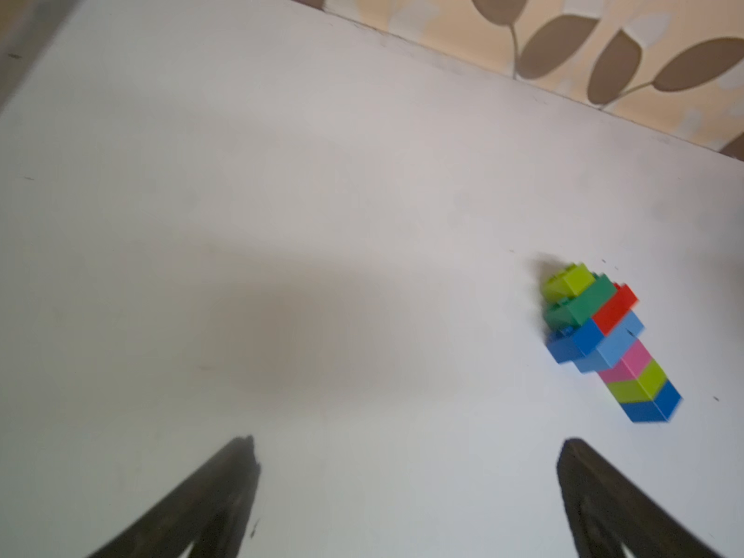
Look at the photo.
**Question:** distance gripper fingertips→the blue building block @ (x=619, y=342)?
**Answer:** 24.9 centimetres

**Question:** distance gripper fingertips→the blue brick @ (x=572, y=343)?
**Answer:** 21.5 centimetres

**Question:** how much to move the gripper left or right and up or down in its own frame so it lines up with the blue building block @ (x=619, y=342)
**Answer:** right: 18.1 centimetres, down: 7.9 centimetres

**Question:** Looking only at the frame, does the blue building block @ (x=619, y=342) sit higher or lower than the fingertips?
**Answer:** higher

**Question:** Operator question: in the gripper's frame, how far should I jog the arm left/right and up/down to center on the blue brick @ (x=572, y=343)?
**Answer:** right: 13.8 centimetres, down: 7.6 centimetres

